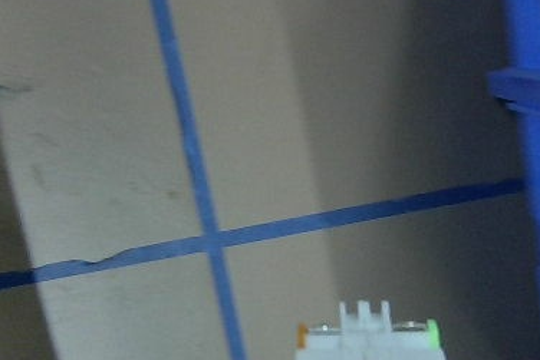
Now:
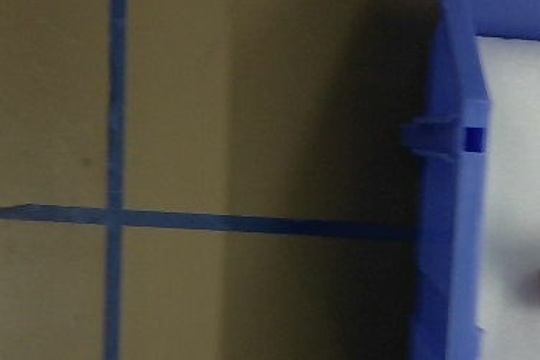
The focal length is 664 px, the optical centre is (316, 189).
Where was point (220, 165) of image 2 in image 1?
[305, 165]
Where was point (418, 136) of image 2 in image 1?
[513, 88]
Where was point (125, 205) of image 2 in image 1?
[221, 227]
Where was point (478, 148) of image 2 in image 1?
out of view
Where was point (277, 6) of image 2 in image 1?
out of view
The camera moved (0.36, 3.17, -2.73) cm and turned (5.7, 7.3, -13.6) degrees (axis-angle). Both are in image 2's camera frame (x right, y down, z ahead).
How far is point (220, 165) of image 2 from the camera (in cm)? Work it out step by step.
In image 1: (305, 165)
Lens distortion: small
Without the rotation = (305, 165) rotated by (-5.7, -7.3, 13.6) degrees = (219, 219)
Disparity in y = 219 − 165 = 54 px
Pixels from centre = 219 − 189 = 30 px
Depth = (focal length × move down − pixels from centre × move ahead) / disparity = (664 × 3.17 − 30 × (-2.73)) / 54 = (2104.88 − (-81.9)) / 54 = 2186.78 / 54 = 40.5 cm
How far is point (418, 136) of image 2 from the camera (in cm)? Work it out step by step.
In image 1: (513, 88)
Lens distortion: small
Without the rotation = (513, 88) rotated by (-5.7, -7.3, 13.6) degrees = (433, 194)
Disparity in y = 194 − 136 = 58 px
Pixels from centre = 194 − 189 = 5 px
Depth = (focal length × move down − pixels from centre × move ahead) / disparity = (664 × 3.17 − 5 × (-2.73)) / 58 = (2104.88 − (-13.65)) / 58 = 2118.53 / 58 = 36.5 cm
